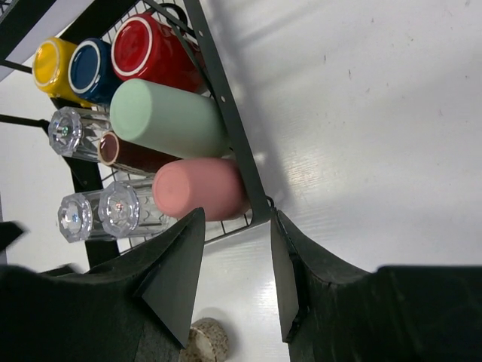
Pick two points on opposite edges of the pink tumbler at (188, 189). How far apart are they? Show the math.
Actual span ≈ 9.9 cm
Edges: (152, 189), (244, 189)
Apparent span = 244 - 152 = 92 px
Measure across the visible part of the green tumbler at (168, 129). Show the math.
Actual span ≈ 6.5 cm
Edges: (163, 151), (179, 90)
Apparent span = √((179 - 163)² + (151 - 90)²) = 63 px
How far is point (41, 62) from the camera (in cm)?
43.5
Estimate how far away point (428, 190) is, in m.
0.30
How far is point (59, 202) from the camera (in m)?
0.60
